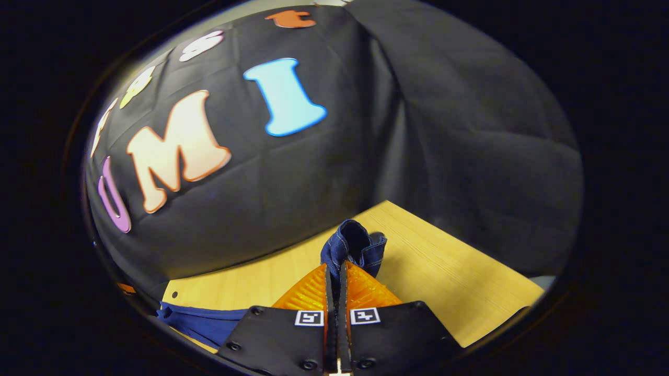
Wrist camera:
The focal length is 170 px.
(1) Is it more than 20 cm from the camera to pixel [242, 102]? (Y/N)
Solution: Y.
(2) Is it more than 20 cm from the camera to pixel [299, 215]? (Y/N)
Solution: Y.
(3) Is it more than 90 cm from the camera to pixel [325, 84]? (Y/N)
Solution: N.
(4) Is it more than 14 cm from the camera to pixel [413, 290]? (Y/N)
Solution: Y.
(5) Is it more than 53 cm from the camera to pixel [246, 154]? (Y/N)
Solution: N.
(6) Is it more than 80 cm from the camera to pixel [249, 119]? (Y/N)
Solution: N.
